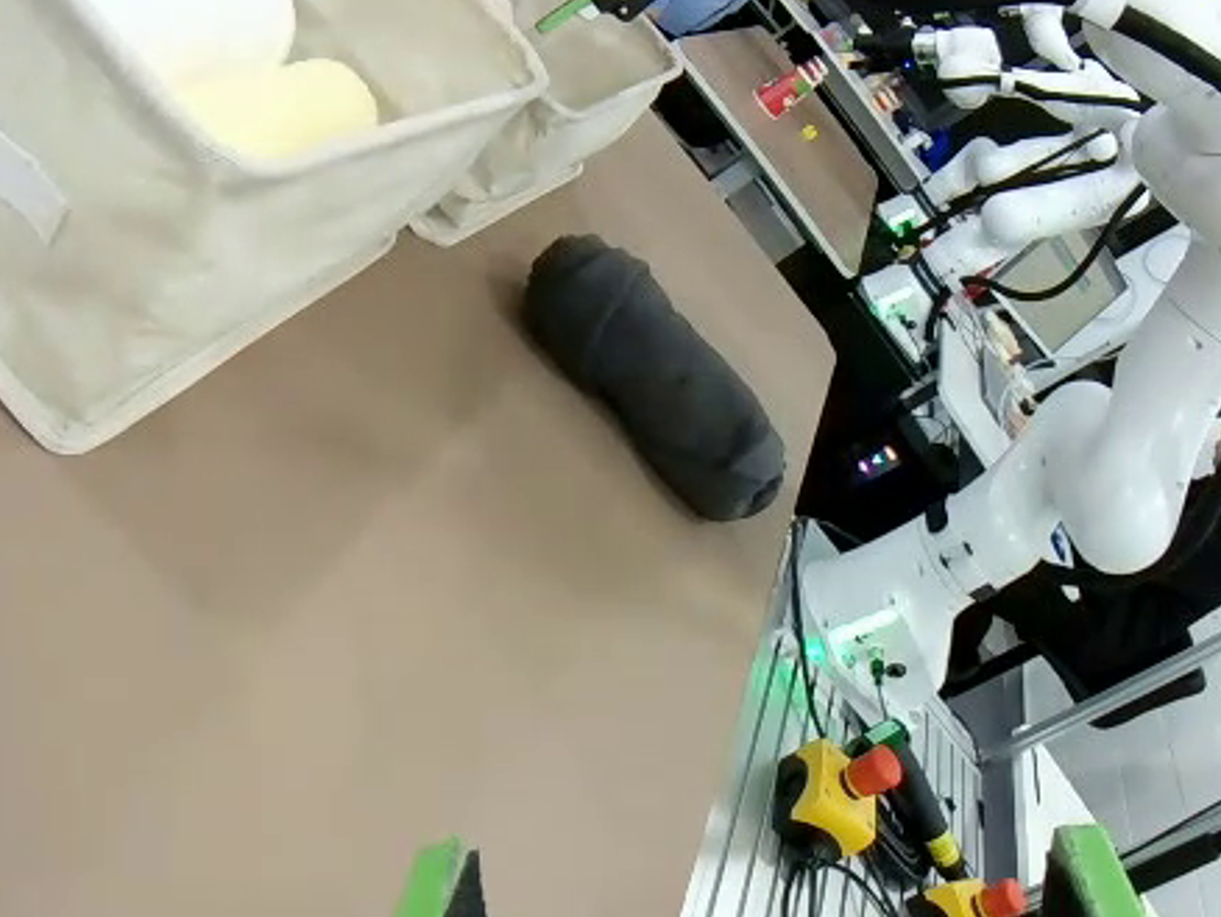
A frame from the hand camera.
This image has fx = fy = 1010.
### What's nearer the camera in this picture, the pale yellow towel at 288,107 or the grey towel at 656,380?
the pale yellow towel

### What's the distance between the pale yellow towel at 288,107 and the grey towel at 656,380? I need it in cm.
28.1 centimetres

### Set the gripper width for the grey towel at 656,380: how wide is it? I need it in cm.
7.5 centimetres

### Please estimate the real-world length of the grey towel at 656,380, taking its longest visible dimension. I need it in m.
0.216 metres

